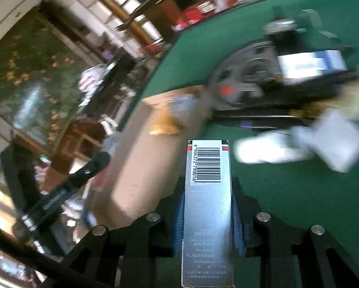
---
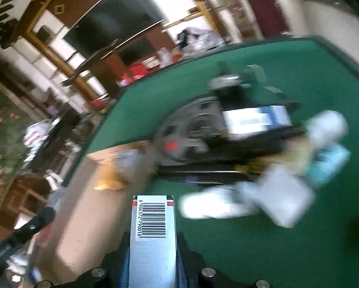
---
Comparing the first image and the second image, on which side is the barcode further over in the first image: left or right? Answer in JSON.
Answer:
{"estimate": "right"}
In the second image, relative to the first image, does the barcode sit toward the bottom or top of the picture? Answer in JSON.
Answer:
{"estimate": "bottom"}
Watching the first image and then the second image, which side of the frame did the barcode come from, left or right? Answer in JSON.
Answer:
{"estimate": "right"}
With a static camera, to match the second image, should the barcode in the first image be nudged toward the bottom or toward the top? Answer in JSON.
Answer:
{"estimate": "toward the bottom"}
